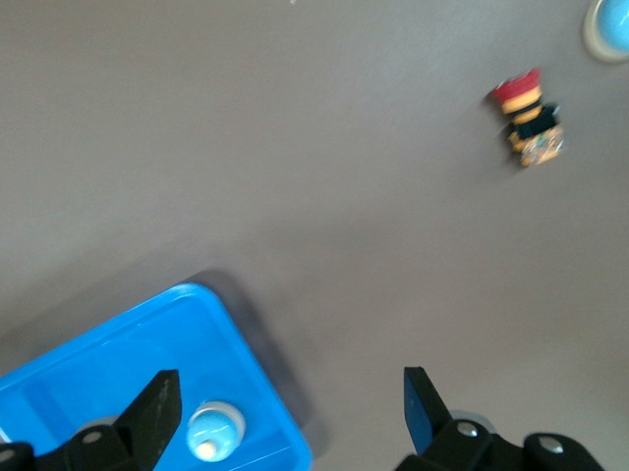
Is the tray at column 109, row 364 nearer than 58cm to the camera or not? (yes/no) Yes.
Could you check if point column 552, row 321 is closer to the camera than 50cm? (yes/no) Yes.
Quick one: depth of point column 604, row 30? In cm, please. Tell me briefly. 31.7cm from the camera.
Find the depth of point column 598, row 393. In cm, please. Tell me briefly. 41.0cm.
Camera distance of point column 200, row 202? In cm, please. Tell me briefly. Estimated at 40.2cm.
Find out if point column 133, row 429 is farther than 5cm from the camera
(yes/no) Yes.
